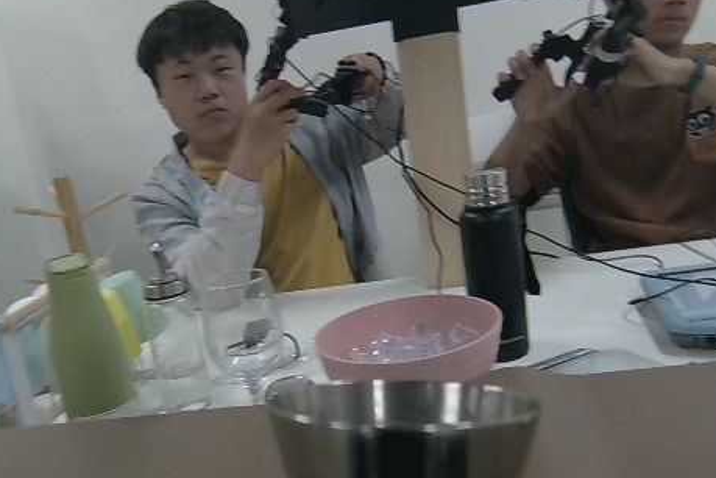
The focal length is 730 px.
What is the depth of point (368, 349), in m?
0.809
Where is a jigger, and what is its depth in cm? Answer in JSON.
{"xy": [404, 470], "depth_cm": 11.1}
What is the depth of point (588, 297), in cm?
102.8
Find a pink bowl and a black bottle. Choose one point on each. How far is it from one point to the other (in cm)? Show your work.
Pink bowl: at (351, 330), depth: about 83.5 cm
Black bottle: at (490, 217), depth: about 82.8 cm
Gap across the image: about 20.4 cm
Depth gap = 83.5 - 82.8 = 0.7 cm
Distance = sqrt(gap across the image^2 + depth gap^2) = sqrt(20.4^2 + 0.7^2) = 20.4 cm
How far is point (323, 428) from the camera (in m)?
0.113
